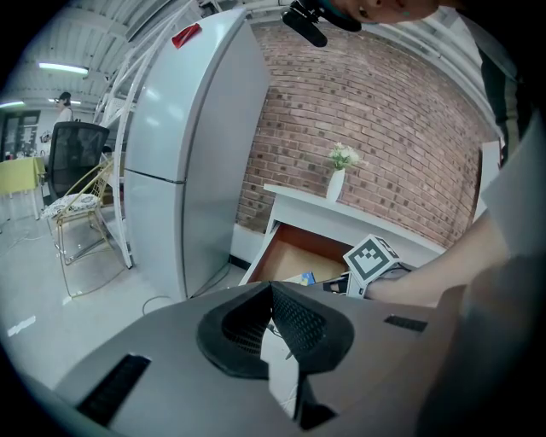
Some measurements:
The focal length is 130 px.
> Which is closer: the spot at (x=188, y=177), the spot at (x=345, y=189)?
The spot at (x=188, y=177).
> Tell me if the spot at (x=292, y=170) is beyond 40cm from the camera.
Yes.
> Need the farther of the spot at (x=313, y=183) and the spot at (x=234, y=241) from the camera.
The spot at (x=234, y=241).
